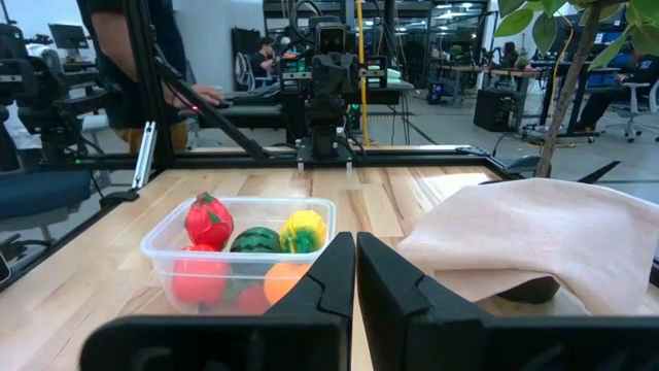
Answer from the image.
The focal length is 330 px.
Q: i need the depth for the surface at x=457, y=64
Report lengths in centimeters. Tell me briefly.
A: In camera coordinates, the surface at x=457, y=64 has a depth of 473.8 cm.
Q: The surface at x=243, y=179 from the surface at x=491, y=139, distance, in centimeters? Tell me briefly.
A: The estimated distance from the surface at x=491, y=139 to the surface at x=243, y=179 is 396.6 cm.
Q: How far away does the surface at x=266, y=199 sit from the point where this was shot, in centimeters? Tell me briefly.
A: In this image, the depth of the surface at x=266, y=199 is roughly 38.2 cm.
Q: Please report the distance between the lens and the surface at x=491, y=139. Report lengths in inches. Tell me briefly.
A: The surface at x=491, y=139 sits 156.3 in from the camera.
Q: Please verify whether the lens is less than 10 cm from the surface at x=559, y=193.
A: No
